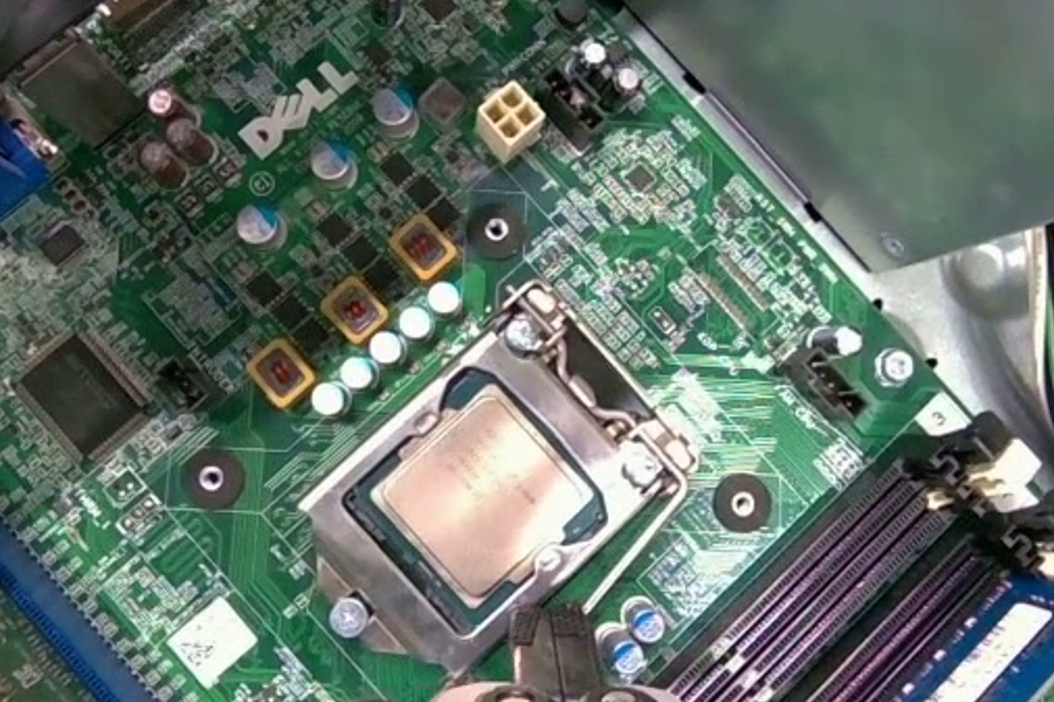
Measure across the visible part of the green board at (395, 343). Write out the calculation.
Actual span ≈ 15.8 cm
Edges: (99, 623), (670, 84)
Span in the image = √((670 - 99)² + (623 - 84)²) = 785 px
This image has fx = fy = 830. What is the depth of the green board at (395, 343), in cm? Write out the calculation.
Distance = focal length · actual span / span in the image = 830 · 15.8 / 785 = 16.7 cm
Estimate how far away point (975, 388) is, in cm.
18.2
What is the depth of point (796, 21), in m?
0.145
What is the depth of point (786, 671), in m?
0.159
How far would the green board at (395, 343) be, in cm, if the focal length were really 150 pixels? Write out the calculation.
Distance = focal length · actual span / span in the image = 150 · 15.8 / 785 = 3.0 cm
